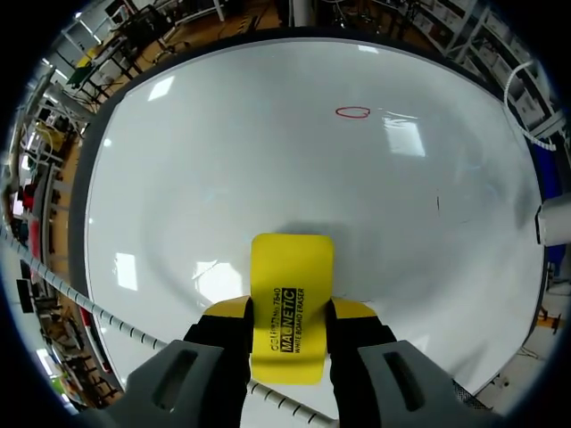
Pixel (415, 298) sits 12.1cm from the camera.
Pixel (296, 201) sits 13.8cm from the camera.
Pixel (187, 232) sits 14.1cm from the camera.
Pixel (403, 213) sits 13.1cm from the camera.
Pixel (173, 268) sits 13.8cm from the camera.
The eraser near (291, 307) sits 9.7cm from the camera.
